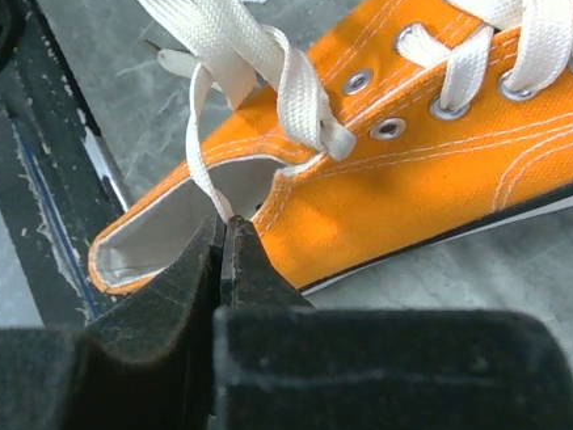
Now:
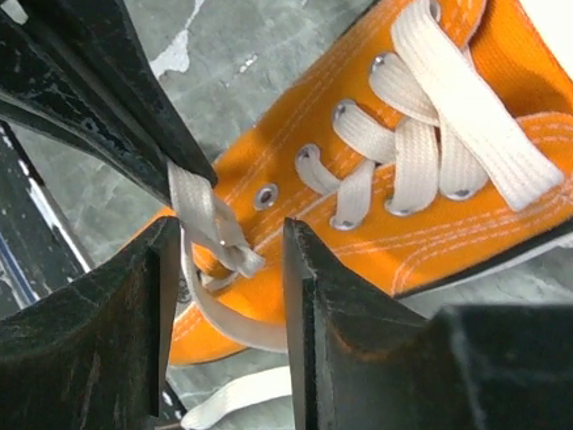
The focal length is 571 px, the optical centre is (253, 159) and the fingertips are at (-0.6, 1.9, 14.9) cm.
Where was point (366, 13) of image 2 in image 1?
out of view
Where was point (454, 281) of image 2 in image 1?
[568, 196]
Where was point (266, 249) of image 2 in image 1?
[356, 126]
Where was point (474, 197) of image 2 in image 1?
out of view
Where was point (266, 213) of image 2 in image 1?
[359, 94]
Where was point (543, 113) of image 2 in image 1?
out of view
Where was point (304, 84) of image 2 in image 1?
out of view
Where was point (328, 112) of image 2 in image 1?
out of view
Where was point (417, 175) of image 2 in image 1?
[546, 38]
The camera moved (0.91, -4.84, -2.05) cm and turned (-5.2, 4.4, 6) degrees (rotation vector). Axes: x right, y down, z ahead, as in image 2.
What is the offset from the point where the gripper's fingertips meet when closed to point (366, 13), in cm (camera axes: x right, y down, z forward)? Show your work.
In image 1: out of view, so can't triangulate
Estimated depth ~ 16.5 cm
Right of the camera = (x - centre x) * depth / focal length = (366 - 253) * 16.5 / 571 = 3.3 cm
Down from the camera = (y - centre y) * depth / focal length = (13 - 159) * 16.5 / 571 = -4.2 cm
Offset = (right, down, depth) - fingertips = (3.3, -4.2, 16.5) - (-0.6, 1.9, 14.9) = (3.9, -6.1, 1.6) cm
If I closed now, would that point be between the fingertips? no
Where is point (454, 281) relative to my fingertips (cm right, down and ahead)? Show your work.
In image 1: (568, 196)
Lens distortion: small
Corrected for the turn = (568, 196) rotated by (5.2, -4.4, -6) degrees = (513, 114)
Disparity in y = 114 - 281 = -167 px
Pixels from centre = 114 - 159 = -45 px
Depth = (focal length * move down - pixels from centre * move ahead) / disparity = (571 * (-4.84) - (-45) * (-2.05)) / (-167) = (-2763.64 - 92.25) / (-167) = -2855.89 / (-167) = 17.1 cm
Right of the camera = (x - centre x) * depth / focal length = (454 - 253) * 17.1 / 571 = 6.0 cm
Down from the camera = (y - centre y) * depth / focal length = (281 - 159) * 17.1 / 571 = 3.7 cm
Offset = (right, down, depth) - fingertips = (6.0, 3.7, 17.1) - (-0.6, 1.9, 14.9) = (6.6, 1.8, 2.2) cm
If I closed now, would that point be between the fingertips? no
